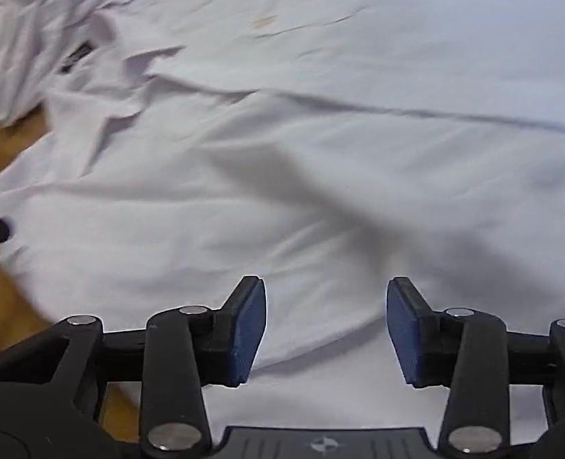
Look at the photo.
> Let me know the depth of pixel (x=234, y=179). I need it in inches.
14.2 inches.
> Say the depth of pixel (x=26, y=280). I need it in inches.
15.2 inches.
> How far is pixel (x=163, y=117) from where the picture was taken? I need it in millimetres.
437 millimetres.
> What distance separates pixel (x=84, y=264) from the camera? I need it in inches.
14.8 inches.
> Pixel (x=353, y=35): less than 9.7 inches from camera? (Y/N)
N.
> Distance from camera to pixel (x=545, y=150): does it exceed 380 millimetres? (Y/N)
N.
